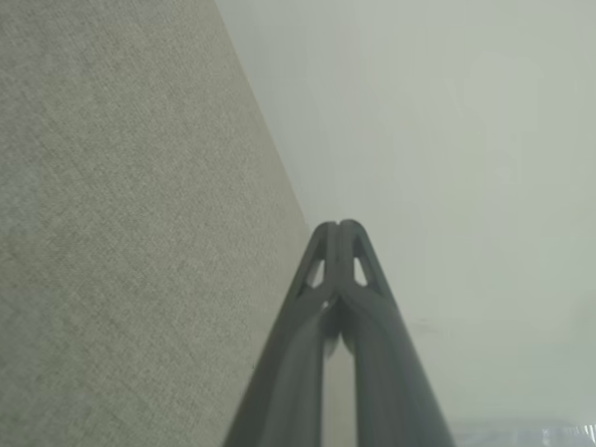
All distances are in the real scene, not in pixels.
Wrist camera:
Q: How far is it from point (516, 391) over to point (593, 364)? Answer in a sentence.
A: The vector from point (516, 391) to point (593, 364) has a length of 21 centimetres.
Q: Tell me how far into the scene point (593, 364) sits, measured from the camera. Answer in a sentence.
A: In this image, the depth of point (593, 364) is roughly 86 centimetres.
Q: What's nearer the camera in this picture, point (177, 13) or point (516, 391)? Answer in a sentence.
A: Comparing point (177, 13) and point (516, 391), the smaller distance from the camera belongs to point (177, 13).
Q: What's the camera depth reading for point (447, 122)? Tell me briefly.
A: Point (447, 122) is at a depth of 60 centimetres.
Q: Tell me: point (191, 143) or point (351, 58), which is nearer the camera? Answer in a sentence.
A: When point (191, 143) and point (351, 58) are compared by distance to the camera, the closer is point (191, 143).
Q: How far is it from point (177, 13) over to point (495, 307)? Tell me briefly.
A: As the crow flies, point (177, 13) to point (495, 307) is 82 centimetres.
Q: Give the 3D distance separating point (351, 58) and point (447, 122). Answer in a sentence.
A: In the real scene, point (351, 58) and point (447, 122) are separated by 18 centimetres, point to point.
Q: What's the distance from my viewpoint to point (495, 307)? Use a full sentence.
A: The distance from the camera to point (495, 307) comes out to 84 centimetres.
